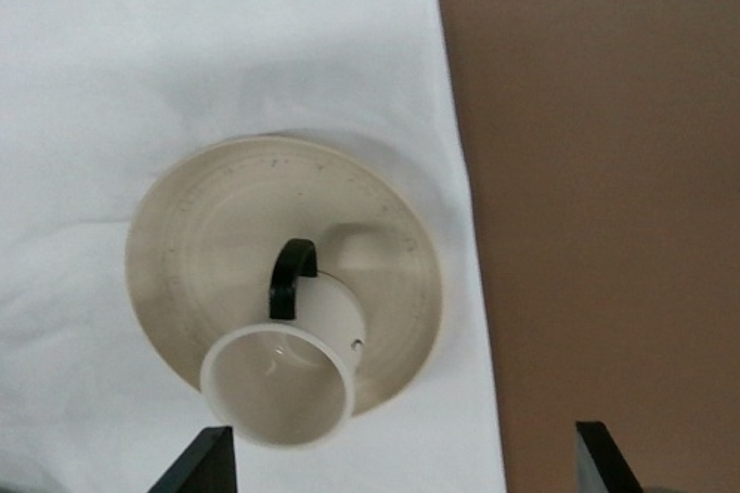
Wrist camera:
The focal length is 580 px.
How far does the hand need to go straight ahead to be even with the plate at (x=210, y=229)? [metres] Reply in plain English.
The along-axis distance from the fingertips to the plate at (x=210, y=229) works out to 0.254 m.
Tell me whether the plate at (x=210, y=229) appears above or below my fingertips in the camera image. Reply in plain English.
In the camera image, the plate at (x=210, y=229) is above the fingertips.
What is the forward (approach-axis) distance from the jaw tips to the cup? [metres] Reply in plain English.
Along the tool axis, the cup sits beyond the tool tip by 0.277 m.
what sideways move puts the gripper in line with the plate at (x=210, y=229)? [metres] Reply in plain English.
Seen from the wrist camera, the plate at (x=210, y=229) is offset from the fingertips by 0.154 m to the left.
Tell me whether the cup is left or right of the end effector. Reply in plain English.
In this image, the cup sits on the gripper's left.
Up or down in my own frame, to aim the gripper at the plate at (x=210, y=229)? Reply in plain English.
In the gripper frame, the vertical direction toward the plate at (x=210, y=229) is up.
